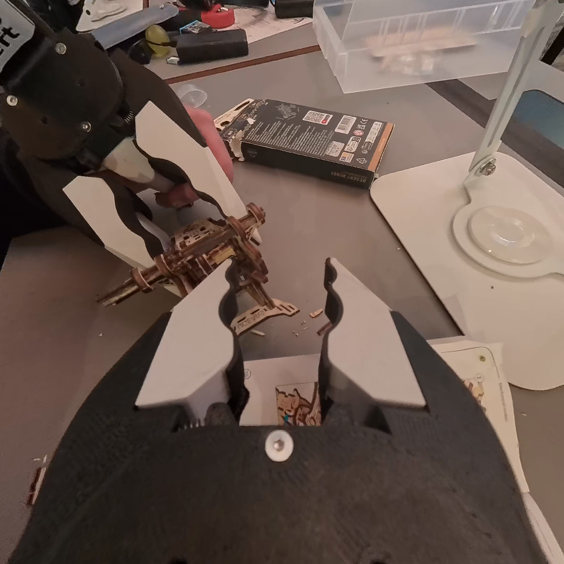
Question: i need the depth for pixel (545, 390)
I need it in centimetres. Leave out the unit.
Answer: 15.8

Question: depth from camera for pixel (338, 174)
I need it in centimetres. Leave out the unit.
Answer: 25.9

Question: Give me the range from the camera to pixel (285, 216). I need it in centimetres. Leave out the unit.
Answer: 25.1

